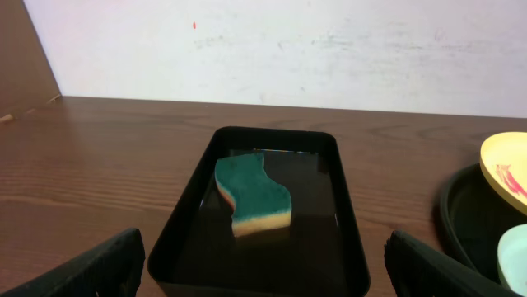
The lateral correction needed for the round tray at x=478, y=214 is to the right.
The side offset from the fingertips to the green sponge at x=258, y=198 works out to 7 millimeters left.
Looking down the gripper's axis, the fingertips are behind the round tray at x=478, y=214 by 191 millimeters.
